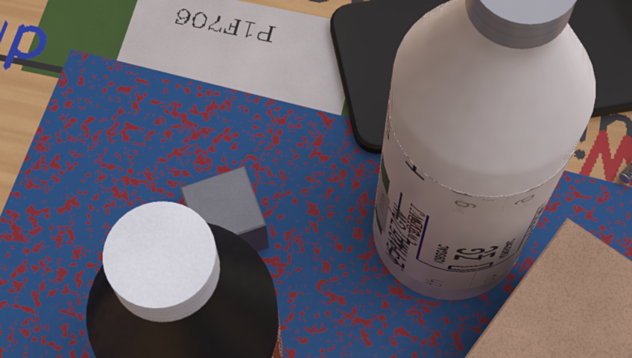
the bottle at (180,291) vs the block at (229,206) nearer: The bottle
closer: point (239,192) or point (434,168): Point (434,168)
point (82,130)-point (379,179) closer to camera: Point (379,179)
